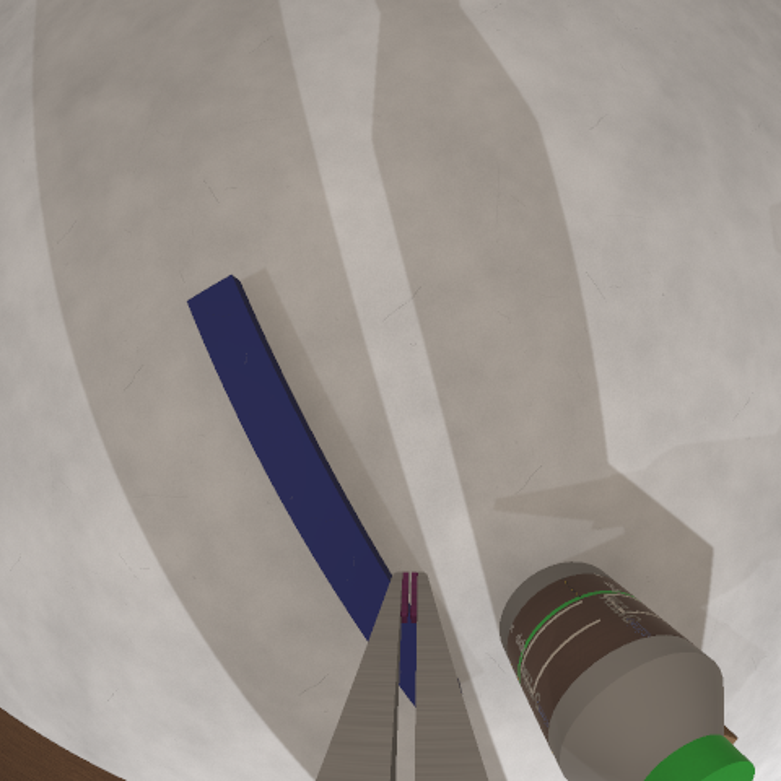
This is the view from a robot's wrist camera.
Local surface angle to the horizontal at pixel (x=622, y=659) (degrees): 90°
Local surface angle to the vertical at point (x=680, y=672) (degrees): 34°
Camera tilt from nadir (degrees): 0°
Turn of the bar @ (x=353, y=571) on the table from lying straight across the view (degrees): 63°
